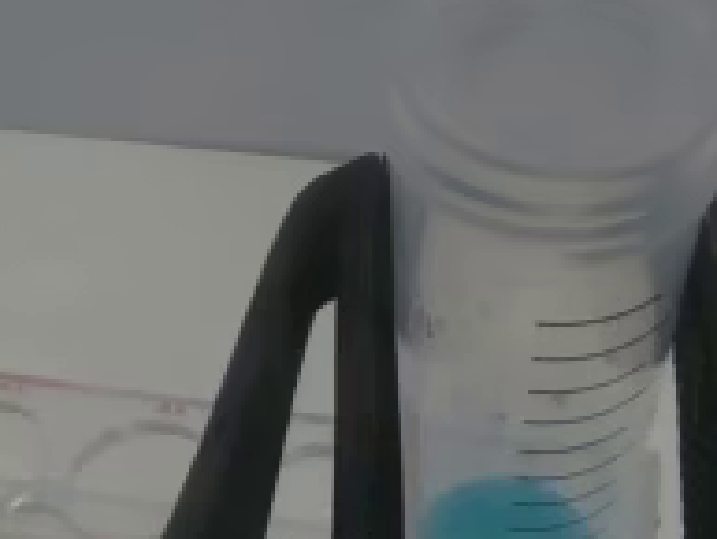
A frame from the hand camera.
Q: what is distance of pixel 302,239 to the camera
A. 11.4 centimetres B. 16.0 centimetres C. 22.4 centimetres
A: A
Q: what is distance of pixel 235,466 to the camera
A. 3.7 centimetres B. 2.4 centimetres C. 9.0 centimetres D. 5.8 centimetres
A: C
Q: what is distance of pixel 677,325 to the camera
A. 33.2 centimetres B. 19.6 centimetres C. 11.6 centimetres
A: C
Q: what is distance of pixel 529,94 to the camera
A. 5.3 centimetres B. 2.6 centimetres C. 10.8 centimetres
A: C
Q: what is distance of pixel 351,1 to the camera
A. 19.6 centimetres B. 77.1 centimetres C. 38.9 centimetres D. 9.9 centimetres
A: C
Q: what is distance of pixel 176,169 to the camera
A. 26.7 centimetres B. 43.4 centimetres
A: B
